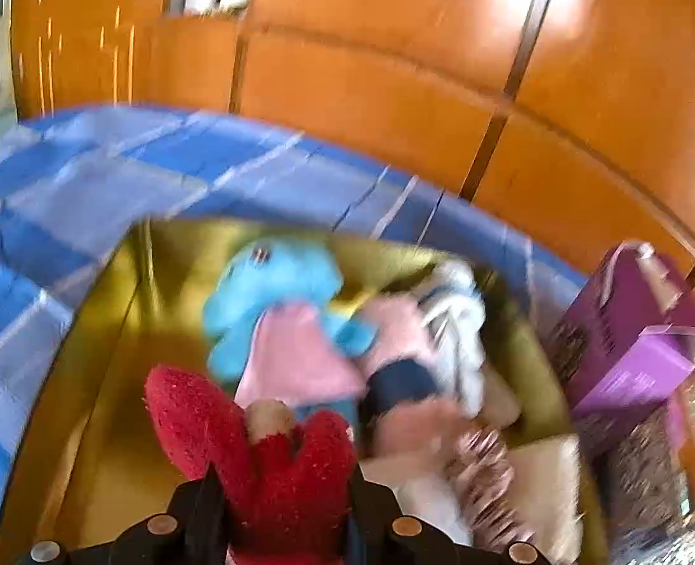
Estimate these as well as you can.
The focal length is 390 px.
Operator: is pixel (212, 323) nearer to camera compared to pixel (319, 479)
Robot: No.
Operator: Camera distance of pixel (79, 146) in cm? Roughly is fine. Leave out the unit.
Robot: 41
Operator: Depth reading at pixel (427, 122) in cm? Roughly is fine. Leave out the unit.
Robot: 50
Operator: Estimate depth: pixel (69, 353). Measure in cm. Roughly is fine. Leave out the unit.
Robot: 15
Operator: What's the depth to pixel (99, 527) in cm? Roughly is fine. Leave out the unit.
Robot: 13
